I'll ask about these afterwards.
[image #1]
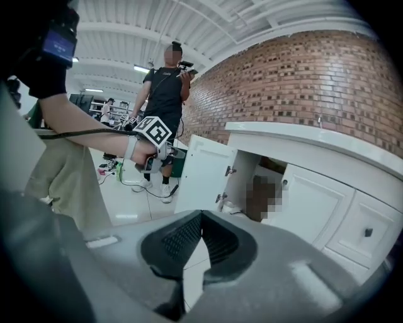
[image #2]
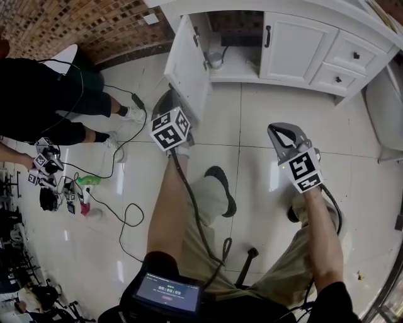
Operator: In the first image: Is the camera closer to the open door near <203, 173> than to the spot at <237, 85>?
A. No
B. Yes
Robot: B
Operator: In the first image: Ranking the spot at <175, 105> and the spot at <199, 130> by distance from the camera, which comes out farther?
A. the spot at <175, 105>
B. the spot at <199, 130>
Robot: B
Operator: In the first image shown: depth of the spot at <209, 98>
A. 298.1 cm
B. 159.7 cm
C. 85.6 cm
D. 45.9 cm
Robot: B
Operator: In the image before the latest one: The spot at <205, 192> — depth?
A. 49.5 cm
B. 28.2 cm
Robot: A
